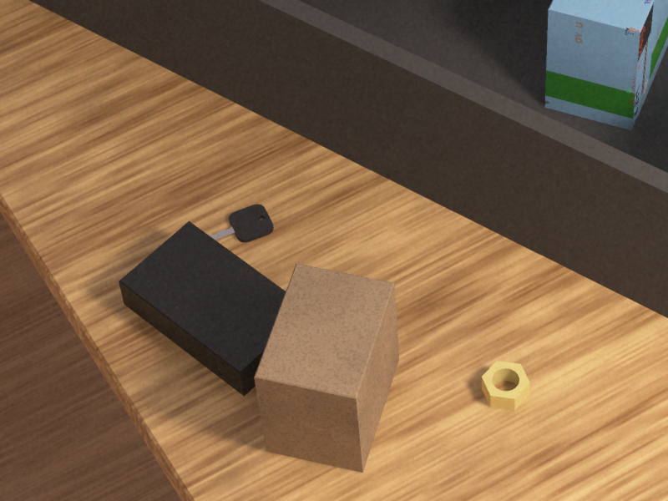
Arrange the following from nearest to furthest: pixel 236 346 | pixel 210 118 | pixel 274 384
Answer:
pixel 274 384, pixel 236 346, pixel 210 118

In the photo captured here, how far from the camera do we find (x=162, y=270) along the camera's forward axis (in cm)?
131.9

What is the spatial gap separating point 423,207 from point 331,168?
0.07 meters

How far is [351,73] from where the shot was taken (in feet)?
4.34

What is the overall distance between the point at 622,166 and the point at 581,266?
0.11 metres

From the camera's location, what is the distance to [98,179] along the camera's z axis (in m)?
1.40

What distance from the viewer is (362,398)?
1207 mm

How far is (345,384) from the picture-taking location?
119.2cm

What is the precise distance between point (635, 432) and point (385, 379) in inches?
6.07

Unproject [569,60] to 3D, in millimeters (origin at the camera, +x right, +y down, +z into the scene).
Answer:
(154, -124, 1365)

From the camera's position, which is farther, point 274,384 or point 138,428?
point 138,428

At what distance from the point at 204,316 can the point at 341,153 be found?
6.71 inches

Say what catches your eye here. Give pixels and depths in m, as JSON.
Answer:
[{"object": "key", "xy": [247, 225], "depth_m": 1.367}]

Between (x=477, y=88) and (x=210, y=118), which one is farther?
(x=210, y=118)

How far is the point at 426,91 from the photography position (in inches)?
50.71

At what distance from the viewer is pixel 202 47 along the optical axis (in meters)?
1.41

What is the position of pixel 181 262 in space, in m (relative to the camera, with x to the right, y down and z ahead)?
(-0.097, 0.008, 1.322)

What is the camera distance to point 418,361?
1.30 m
